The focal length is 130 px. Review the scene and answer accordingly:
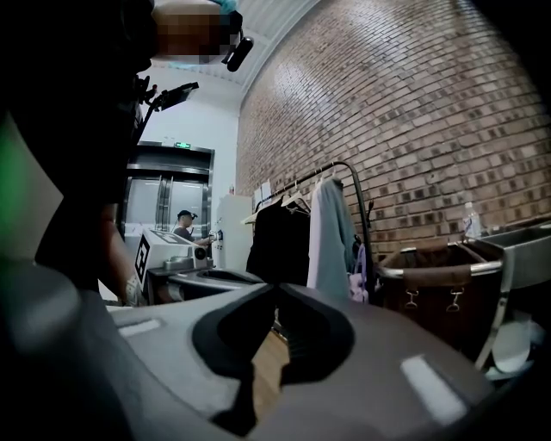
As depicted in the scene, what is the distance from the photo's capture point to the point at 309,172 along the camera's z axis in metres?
1.050

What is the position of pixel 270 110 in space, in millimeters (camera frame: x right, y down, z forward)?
(-104, -1662, 1629)

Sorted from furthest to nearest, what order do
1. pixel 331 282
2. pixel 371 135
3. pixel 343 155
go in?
pixel 343 155, pixel 371 135, pixel 331 282

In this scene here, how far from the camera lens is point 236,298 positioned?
3.03 inches

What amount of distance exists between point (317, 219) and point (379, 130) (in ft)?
2.340

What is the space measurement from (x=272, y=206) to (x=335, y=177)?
1.404 ft

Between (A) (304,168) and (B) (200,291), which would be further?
(A) (304,168)

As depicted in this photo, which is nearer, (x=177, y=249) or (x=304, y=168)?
(x=177, y=249)

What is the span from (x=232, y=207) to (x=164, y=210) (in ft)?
5.558

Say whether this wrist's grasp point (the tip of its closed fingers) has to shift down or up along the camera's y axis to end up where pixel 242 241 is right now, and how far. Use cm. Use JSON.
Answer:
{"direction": "down", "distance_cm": 25.3}

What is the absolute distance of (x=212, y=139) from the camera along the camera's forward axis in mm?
2632

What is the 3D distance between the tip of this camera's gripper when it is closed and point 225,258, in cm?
175.4

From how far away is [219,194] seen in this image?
2626mm

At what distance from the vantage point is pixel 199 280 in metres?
0.116

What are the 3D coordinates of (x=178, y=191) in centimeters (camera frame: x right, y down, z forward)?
(-209.6, -60.2, 233.3)

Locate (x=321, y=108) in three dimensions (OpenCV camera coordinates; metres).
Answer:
(0.386, -0.984, 0.900)

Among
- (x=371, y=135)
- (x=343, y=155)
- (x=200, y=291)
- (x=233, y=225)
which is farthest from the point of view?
(x=233, y=225)

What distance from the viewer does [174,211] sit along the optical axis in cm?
225.4

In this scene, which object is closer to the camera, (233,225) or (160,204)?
(233,225)

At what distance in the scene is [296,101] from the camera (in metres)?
1.161

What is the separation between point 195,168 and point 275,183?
215.8cm

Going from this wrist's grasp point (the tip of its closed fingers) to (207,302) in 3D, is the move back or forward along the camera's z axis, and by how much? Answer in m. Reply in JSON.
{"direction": "back", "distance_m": 0.043}

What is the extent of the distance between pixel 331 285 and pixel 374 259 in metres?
0.468

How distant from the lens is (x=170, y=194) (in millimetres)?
2235

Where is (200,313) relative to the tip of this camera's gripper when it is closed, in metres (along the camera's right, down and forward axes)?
(-0.031, -0.006, -0.056)

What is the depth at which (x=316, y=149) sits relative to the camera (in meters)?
0.978

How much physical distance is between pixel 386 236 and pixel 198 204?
3.013m
